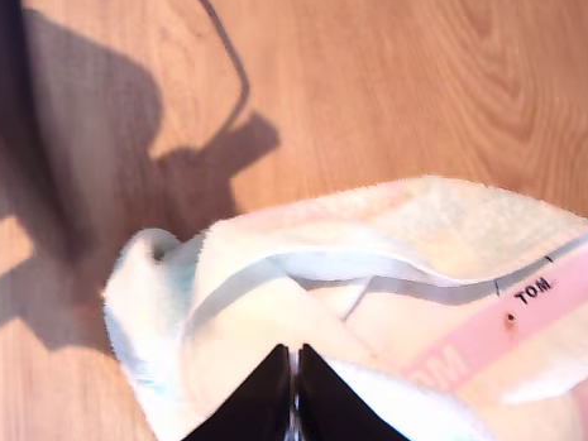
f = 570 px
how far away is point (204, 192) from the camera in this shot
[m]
Depth: 0.282 metres.

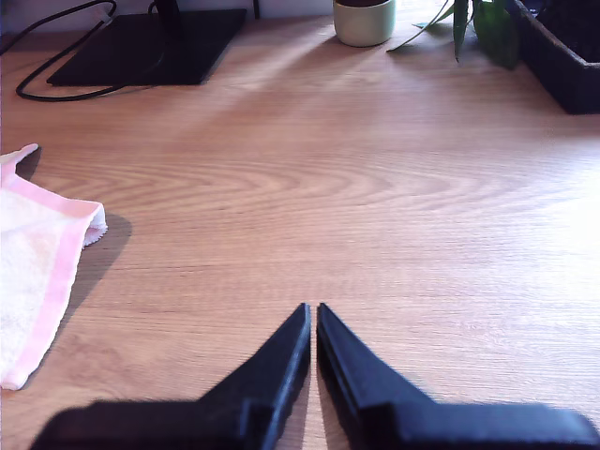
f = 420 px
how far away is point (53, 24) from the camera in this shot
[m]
Depth: 0.603 metres.

